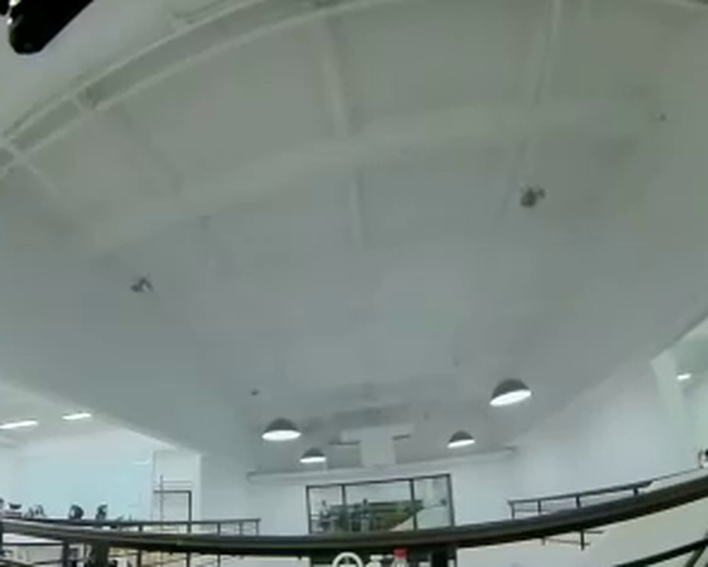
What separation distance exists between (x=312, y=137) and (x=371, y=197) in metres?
0.819

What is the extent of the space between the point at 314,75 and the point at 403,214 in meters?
1.569

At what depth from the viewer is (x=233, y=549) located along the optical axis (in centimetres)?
102.7

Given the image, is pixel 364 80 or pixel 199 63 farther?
pixel 364 80

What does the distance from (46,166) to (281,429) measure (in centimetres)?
389.4

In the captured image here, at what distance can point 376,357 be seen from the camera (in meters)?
5.636

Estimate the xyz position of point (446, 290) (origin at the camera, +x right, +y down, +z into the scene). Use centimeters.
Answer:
(109.6, 6.5, 466.8)

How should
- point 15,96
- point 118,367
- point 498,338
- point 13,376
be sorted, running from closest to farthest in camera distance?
1. point 15,96
2. point 13,376
3. point 118,367
4. point 498,338

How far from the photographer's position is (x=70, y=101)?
5.794 feet

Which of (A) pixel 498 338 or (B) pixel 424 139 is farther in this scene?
(A) pixel 498 338

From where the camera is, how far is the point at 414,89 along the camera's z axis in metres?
2.667

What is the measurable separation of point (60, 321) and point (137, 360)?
1.094 metres

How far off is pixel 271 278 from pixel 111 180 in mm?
1937

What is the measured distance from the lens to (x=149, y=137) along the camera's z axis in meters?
2.335

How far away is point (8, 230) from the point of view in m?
2.097

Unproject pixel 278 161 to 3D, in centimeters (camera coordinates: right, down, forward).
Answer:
(-53.2, -96.1, 287.9)

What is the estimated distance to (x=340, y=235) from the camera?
369.6cm

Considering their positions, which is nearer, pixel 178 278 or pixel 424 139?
pixel 424 139

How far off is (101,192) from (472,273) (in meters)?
3.892

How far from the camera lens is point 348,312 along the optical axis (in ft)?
15.471

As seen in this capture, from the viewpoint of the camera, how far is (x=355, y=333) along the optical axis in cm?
509.9

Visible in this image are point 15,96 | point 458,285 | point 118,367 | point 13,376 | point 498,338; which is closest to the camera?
point 15,96

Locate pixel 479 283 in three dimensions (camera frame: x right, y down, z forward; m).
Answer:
(1.487, -0.035, 4.643)
